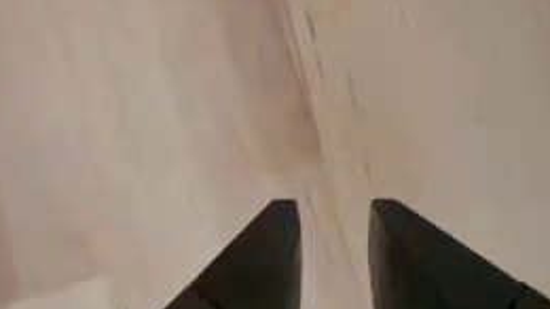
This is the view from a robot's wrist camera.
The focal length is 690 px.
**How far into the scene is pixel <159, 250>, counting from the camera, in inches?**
10.2in

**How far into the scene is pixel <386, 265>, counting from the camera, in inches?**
3.7in

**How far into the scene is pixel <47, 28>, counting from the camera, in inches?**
10.0in

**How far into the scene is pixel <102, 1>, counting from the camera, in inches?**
9.9in

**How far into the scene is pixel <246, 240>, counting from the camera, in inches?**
3.5in

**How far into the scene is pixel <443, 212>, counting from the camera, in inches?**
9.8in

